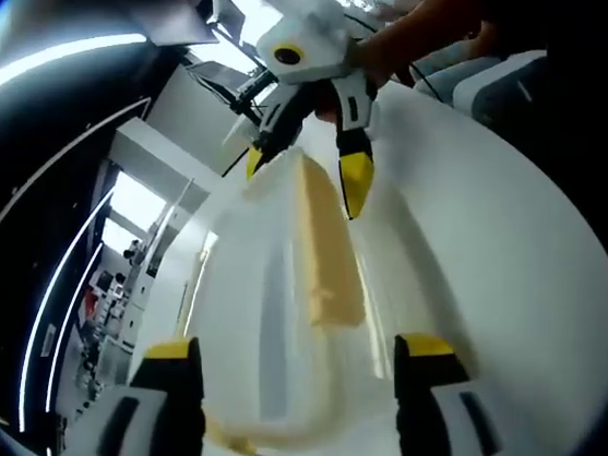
**Guess how far the spot at pixel x=161, y=230 is from the lens.
Options: 249.7 cm | 149.7 cm**
249.7 cm

**The spot at pixel x=440, y=259 closer than the spot at pixel x=126, y=82?
Options: Yes | No**
Yes

**Judging from the image, how far is the spot at pixel x=354, y=198 from the spot at pixel x=440, y=259?
Options: 10.7 cm | 7.4 cm**
7.4 cm

**Depth reading at the spot at pixel x=185, y=169?
Options: 348.5 cm | 677.0 cm**
348.5 cm

**is the spot at pixel x=322, y=81 more distant from the lens than the spot at pixel x=450, y=251
Options: No | Yes**
Yes

**What is the distance between the camera and the spot at pixel x=354, y=198?
Options: 16.1 cm | 9.5 cm | 5.6 cm**
16.1 cm

**how far apart the spot at pixel x=322, y=81 and the spot at pixel x=161, y=230
Options: 859.9 cm | 171.6 cm | 293.7 cm | 502.6 cm**
293.7 cm

